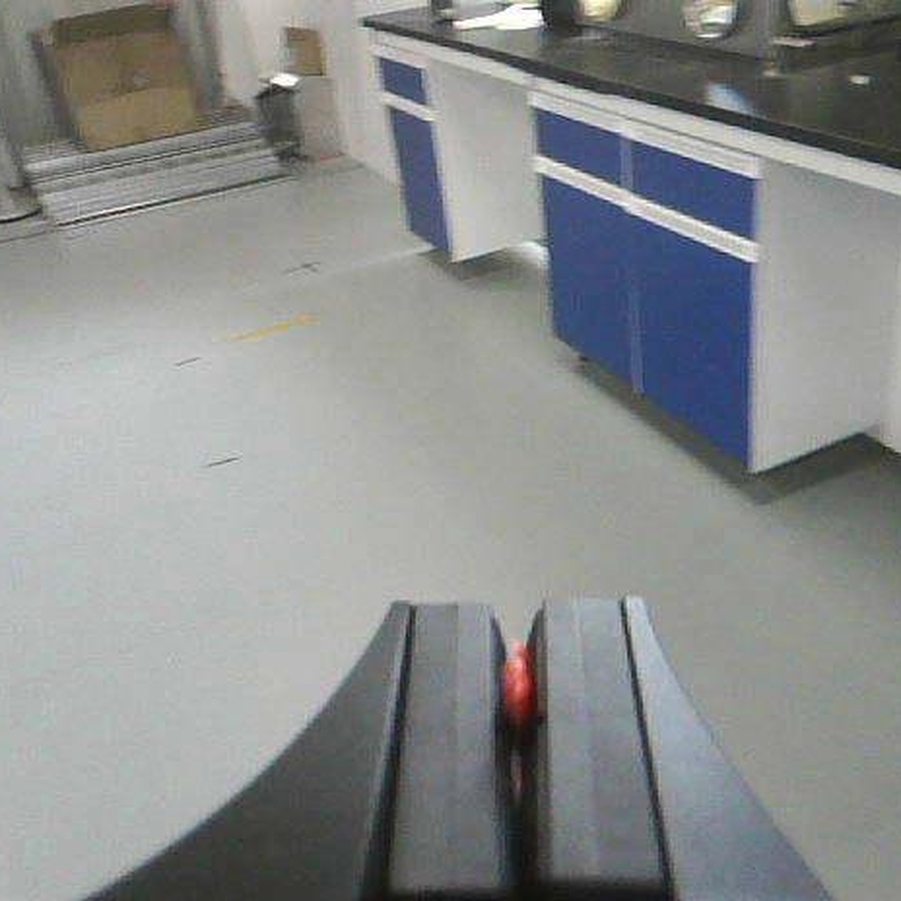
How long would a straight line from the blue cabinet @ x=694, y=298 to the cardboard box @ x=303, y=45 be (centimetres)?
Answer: 310.9 cm
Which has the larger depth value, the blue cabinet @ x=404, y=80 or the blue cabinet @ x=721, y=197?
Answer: the blue cabinet @ x=404, y=80
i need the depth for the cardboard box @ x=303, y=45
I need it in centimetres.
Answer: 423.4 cm
